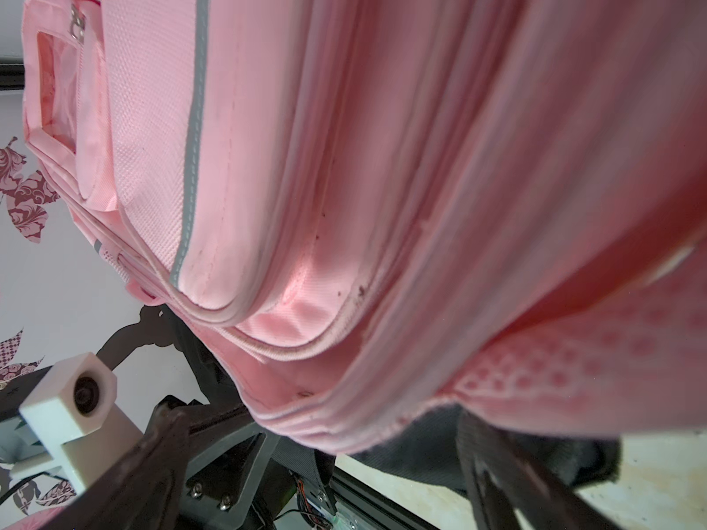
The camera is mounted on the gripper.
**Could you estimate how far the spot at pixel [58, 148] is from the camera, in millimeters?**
Measured from the camera, the spot at pixel [58, 148] is 212 mm away.

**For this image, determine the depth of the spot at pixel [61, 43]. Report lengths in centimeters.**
Along the camera's viewing axis, the spot at pixel [61, 43] is 19.4 cm out.

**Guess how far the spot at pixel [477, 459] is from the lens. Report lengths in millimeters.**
The distance between the lens and the spot at pixel [477, 459] is 86 mm.

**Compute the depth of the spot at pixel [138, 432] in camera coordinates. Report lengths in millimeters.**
The spot at pixel [138, 432] lies at roughly 190 mm from the camera.

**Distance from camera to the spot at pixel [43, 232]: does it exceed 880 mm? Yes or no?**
no

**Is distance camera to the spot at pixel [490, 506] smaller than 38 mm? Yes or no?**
no

